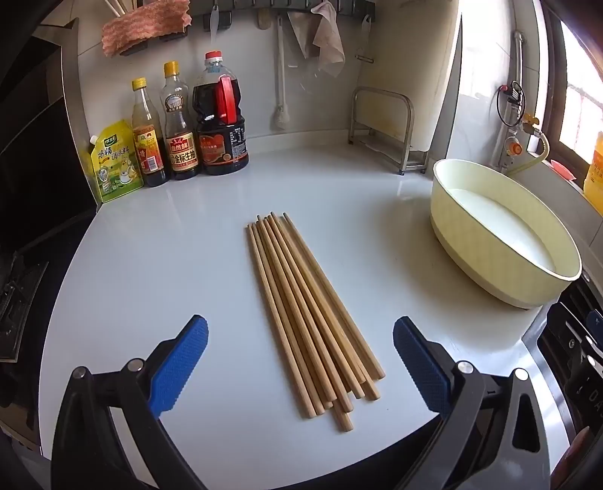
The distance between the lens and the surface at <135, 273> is 244 millimetres.
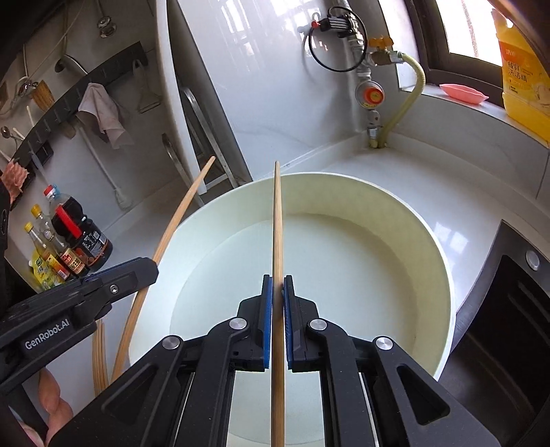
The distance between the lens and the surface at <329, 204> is 253 millimetres.
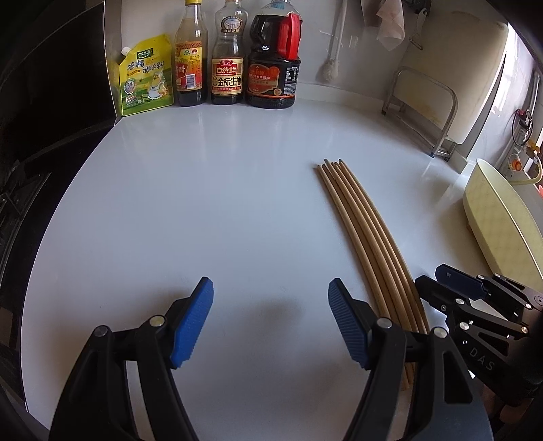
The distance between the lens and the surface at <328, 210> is 196 millimetres.
